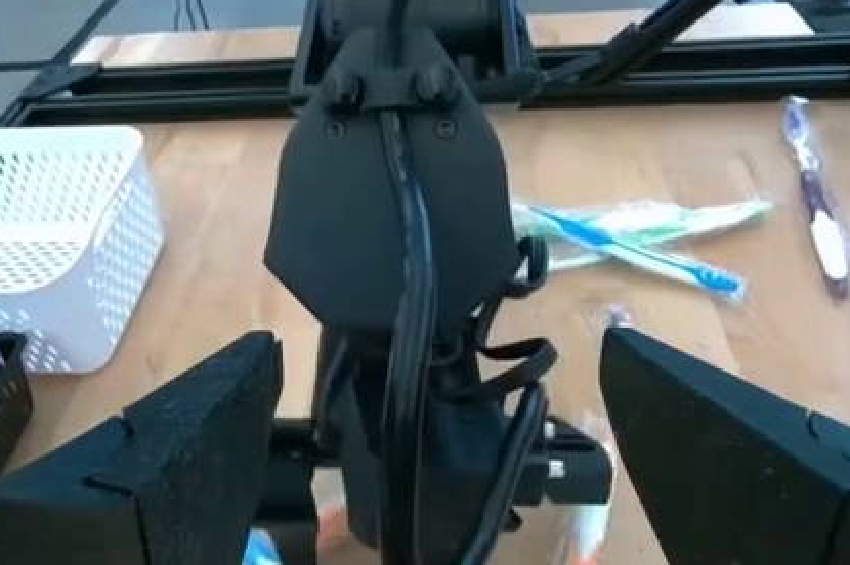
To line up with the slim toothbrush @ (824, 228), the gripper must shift right.
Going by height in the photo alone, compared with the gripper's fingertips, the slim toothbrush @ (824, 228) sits higher.
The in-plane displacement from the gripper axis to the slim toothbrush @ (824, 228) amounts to 27.5 cm right and 8.2 cm down.
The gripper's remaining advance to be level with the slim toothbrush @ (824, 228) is 29.7 cm.
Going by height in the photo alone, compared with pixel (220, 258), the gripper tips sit lower.
